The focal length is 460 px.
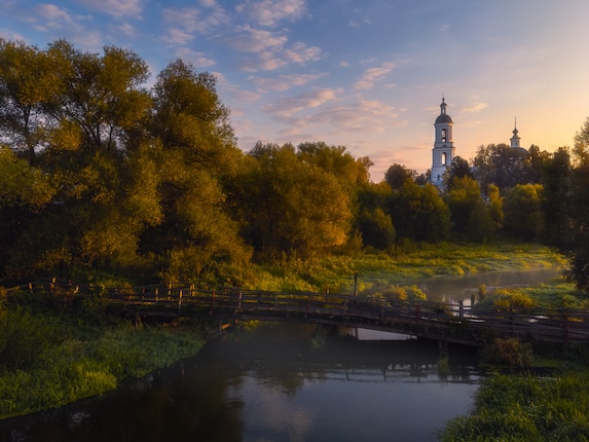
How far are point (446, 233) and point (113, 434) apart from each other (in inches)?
2545

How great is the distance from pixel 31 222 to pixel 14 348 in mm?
11589

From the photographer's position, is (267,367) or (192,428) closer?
(192,428)

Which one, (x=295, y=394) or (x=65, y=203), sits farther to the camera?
(x=65, y=203)

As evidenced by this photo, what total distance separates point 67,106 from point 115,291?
1223cm

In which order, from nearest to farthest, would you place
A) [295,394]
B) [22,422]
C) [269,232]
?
[22,422] → [295,394] → [269,232]

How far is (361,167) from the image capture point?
74980 millimetres

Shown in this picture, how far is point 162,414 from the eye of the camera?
632 inches

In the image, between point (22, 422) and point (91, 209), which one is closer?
point (22, 422)

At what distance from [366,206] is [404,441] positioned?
5437 centimetres

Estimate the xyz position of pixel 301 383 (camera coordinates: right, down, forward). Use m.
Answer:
(0.30, 6.72, 19.11)

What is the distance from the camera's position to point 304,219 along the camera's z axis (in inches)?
1611

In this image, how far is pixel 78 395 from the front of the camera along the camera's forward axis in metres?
17.0

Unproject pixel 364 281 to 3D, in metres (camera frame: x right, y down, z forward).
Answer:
(6.85, 5.89, 45.29)

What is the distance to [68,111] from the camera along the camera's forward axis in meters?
28.5

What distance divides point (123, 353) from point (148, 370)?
1.30 m

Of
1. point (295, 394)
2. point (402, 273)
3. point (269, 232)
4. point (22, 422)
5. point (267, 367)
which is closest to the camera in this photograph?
point (22, 422)

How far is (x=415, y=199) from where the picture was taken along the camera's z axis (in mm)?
70232

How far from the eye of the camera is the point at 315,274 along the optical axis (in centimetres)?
4320

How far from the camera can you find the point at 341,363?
71.9ft

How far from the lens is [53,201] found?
2746 centimetres

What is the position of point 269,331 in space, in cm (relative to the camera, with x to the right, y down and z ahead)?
(-145, 652, 2734)

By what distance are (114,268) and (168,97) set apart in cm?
1202
